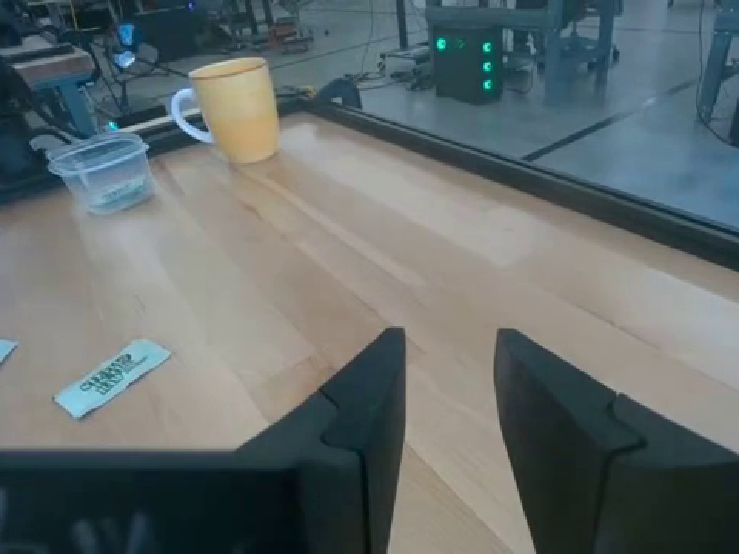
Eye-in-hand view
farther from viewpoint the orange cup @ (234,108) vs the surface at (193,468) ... orange cup @ (234,108)
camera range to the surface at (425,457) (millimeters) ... 238
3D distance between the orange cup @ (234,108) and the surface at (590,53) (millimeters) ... 3307
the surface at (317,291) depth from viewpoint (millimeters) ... 365
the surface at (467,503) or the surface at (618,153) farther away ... surface at (618,153)
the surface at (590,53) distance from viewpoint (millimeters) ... 3152
